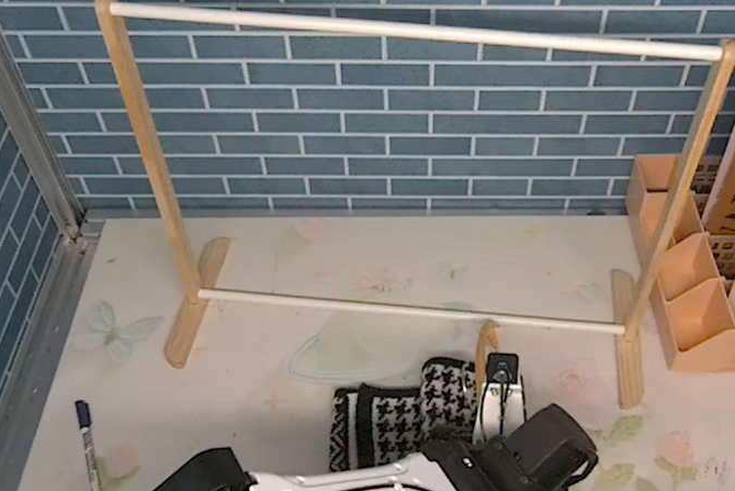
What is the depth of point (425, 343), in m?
1.09
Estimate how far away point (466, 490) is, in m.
0.63
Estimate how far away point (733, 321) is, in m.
1.00
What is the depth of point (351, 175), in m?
1.22
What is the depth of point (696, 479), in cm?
96.0
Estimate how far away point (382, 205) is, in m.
1.25
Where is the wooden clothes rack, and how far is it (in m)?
(202, 277), 1.120 m
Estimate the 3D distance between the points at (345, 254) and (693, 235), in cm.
49.7
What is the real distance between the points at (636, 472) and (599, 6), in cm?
57.4
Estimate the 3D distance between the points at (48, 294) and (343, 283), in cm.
44.3
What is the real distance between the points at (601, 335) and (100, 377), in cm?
66.4
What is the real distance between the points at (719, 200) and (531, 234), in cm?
27.4
